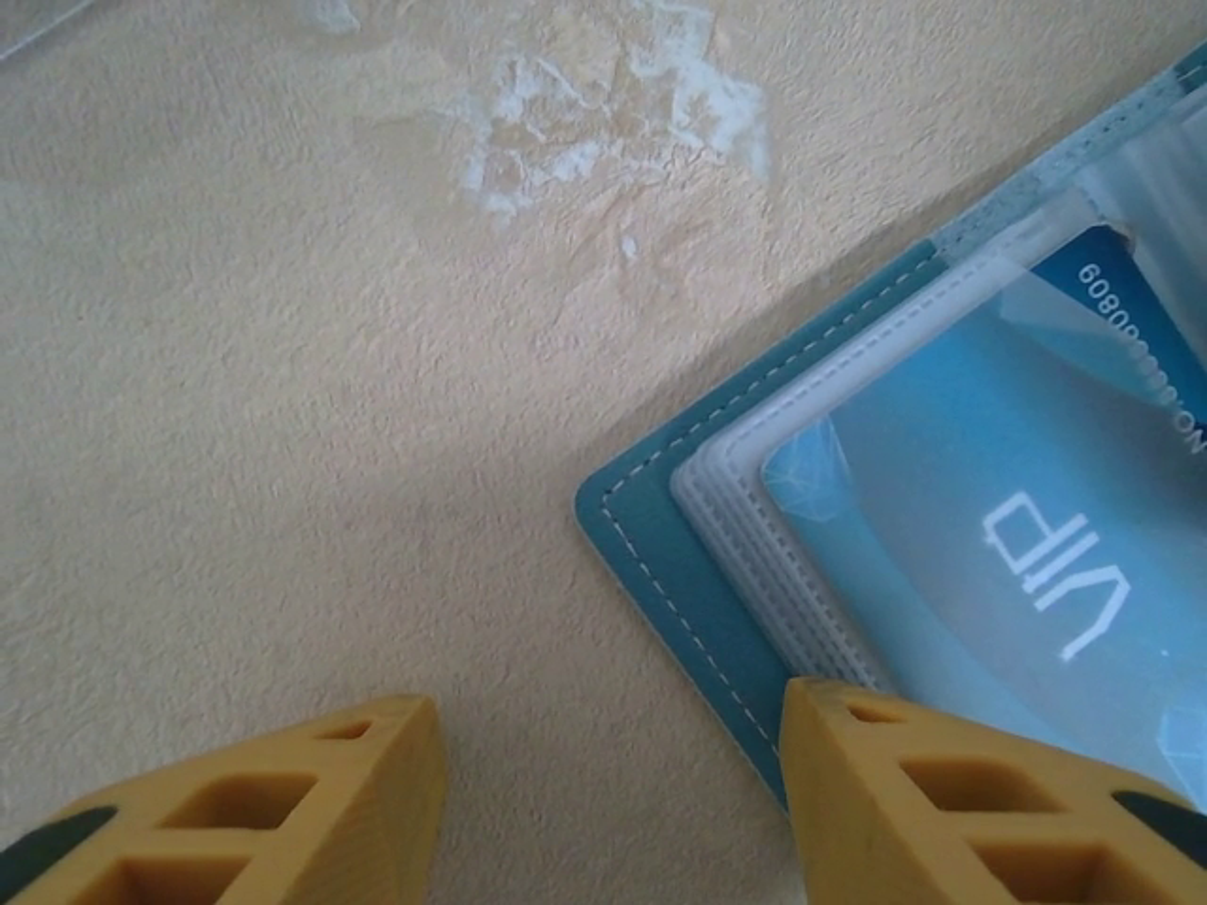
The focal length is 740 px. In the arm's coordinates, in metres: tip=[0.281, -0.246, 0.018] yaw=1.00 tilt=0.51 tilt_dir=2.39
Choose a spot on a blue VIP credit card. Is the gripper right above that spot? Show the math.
Blue VIP credit card: at (1000, 491)
Spot straight below the gripper: (599, 708)
Offset right in the image ≈ 0.047 m
Offset up in the image ≈ 0.029 m
Image right, in the arm's axes = (cos(yaw), sin(yaw)) = (cos(1.00), sin(1.00)) = (0.540, 0.841)
Image up, in the arm's axes = (-sin(yaw), cos(yaw)) = (-0.841, 0.540)
Move = offset right · image right + offset up · image up = 0.047 · (0.540, 0.841) + 0.029 · (-0.841, 0.540) = (0.001, 0.055) m
New position = tip + move = (0.281, -0.246) + (0.001, 0.055) = (0.282, -0.191) m
Length of the move = √(0.001² + 0.055²) = 0.055 m
Lined up (within 0.02 m)? 0.055 ≥ 0.02, so no
